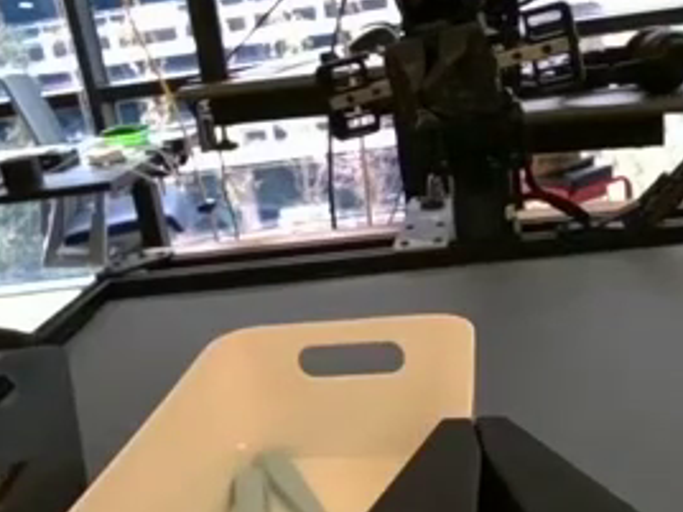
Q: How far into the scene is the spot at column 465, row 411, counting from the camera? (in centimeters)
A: 39.5 centimeters from the camera.
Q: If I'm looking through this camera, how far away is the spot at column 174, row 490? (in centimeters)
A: Somewhere near 36.0 centimeters.
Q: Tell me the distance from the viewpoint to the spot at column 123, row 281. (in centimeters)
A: I'd estimate 80.3 centimeters.
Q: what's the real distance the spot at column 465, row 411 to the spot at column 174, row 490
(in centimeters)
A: Approximately 14.0 centimeters.
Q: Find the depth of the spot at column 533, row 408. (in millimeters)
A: It's 477 millimeters away.
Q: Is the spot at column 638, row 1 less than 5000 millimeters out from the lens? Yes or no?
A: Yes.
